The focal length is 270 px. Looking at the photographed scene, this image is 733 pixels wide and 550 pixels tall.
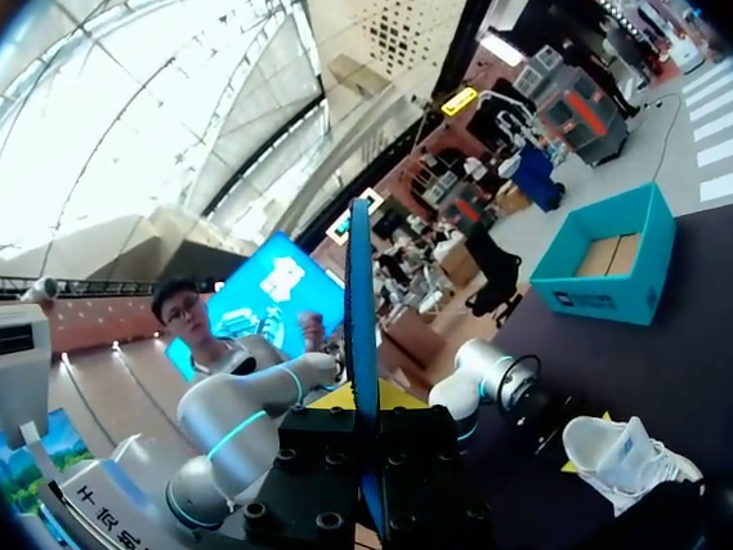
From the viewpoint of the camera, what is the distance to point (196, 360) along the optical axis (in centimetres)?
71.6

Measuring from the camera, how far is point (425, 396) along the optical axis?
6.977ft

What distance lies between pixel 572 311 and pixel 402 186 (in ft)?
21.278

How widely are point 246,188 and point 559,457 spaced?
21.290ft

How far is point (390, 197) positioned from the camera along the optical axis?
21.774 ft

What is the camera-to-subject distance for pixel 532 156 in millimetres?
2826

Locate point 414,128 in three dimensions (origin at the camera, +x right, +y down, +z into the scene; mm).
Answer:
(1253, -3912, 6406)

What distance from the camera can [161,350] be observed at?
2.758 metres

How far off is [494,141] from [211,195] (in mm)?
6319

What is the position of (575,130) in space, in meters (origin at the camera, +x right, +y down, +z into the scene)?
(2.407, -1.696, 2.115)

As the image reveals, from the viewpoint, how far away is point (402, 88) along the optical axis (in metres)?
5.382

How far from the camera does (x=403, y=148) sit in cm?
665.5

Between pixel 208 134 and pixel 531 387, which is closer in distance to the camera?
pixel 531 387

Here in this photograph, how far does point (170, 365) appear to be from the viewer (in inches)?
106.37

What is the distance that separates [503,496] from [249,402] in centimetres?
50.1

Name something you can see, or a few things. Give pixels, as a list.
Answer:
- shoe (622,459)

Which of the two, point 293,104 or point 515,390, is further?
point 293,104

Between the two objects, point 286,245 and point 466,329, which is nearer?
point 286,245
